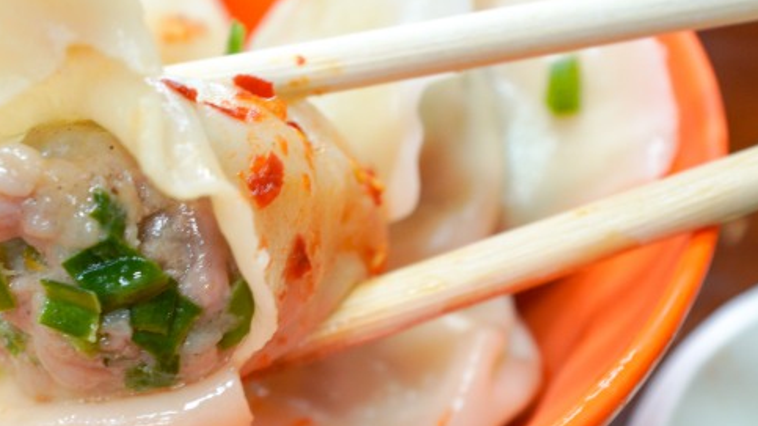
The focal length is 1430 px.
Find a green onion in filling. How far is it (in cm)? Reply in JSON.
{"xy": [116, 274], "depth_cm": 15.2}
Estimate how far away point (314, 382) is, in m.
0.202
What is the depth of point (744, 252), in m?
0.263
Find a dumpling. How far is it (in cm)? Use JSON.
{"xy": [76, 183], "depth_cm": 15.1}
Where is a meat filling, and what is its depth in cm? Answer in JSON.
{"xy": [91, 268], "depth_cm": 15.3}
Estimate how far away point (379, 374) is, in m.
0.204
